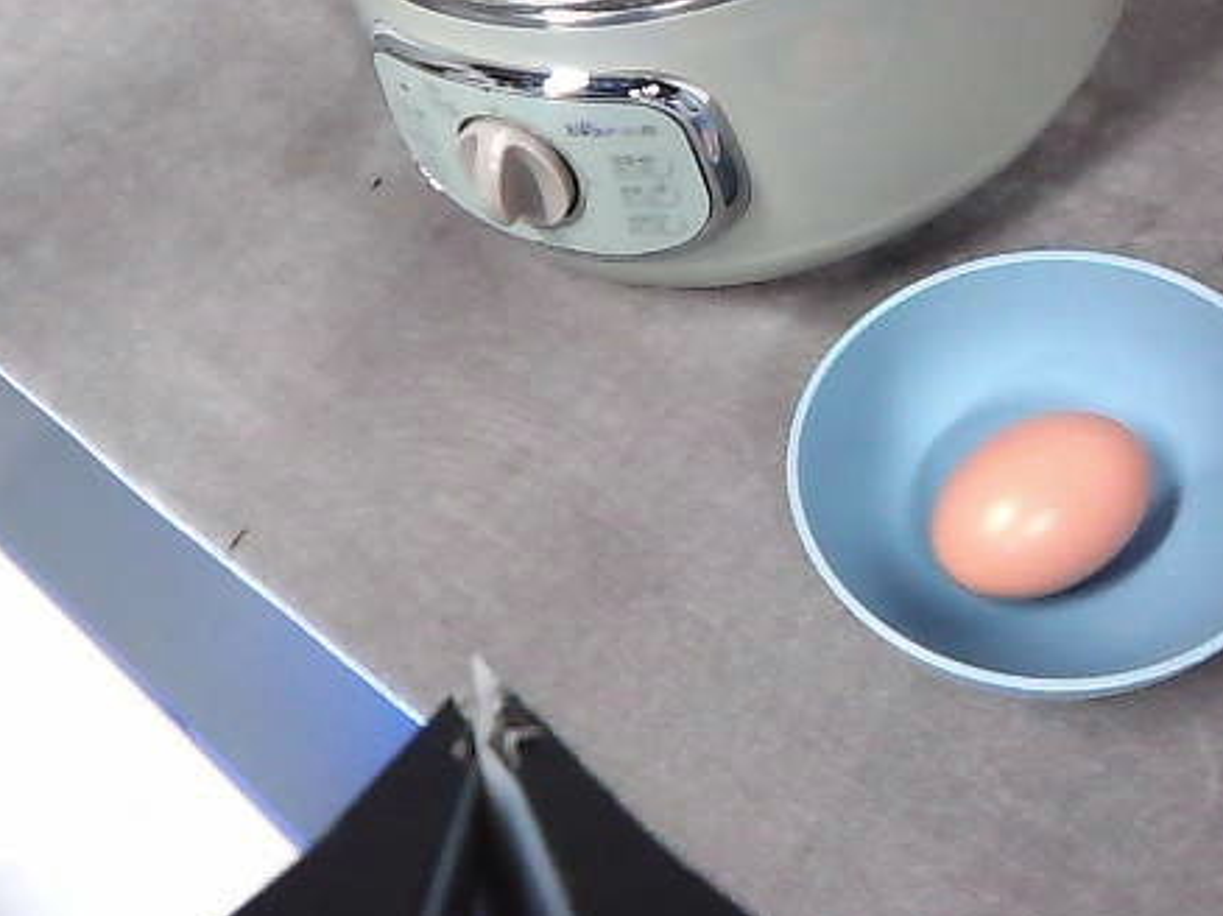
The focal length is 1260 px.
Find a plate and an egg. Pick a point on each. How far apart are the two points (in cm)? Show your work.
Plate: pixel (883, 573), depth ≈ 34.1 cm
Egg: pixel (1042, 506), depth ≈ 32.2 cm
Gap across the image ≈ 3.9 cm
Depth gap = 34.1 - 32.2 = 1.9 cm
Distance = √(gap across the image² + depth gap²) = √(3.9² + 1.9²) = 4.3 cm
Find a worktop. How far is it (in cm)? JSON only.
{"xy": [132, 266], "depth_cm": 53.3}
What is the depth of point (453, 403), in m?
0.446
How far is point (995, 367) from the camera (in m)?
0.354
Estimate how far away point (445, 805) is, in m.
0.103
